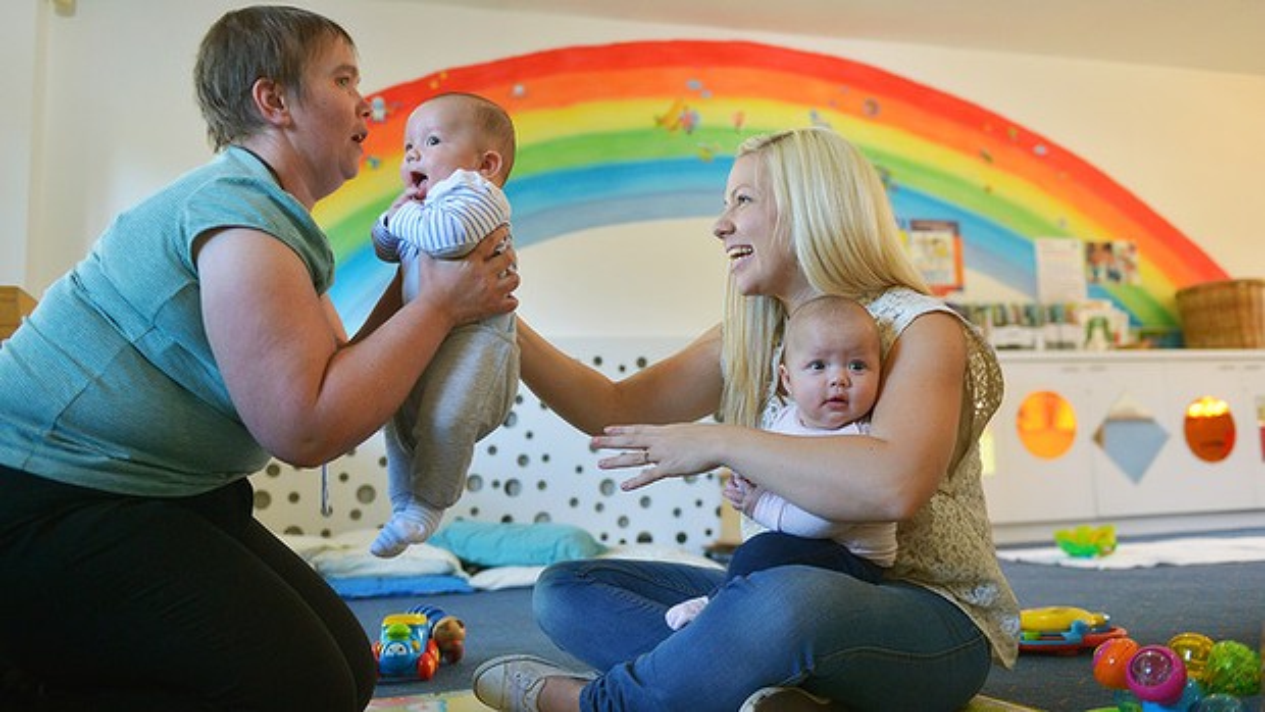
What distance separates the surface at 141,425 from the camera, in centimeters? 221 centimeters
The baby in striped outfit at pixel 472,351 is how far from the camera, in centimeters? 247 centimeters
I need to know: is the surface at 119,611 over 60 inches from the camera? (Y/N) Y
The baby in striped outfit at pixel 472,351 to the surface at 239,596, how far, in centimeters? 50 centimeters
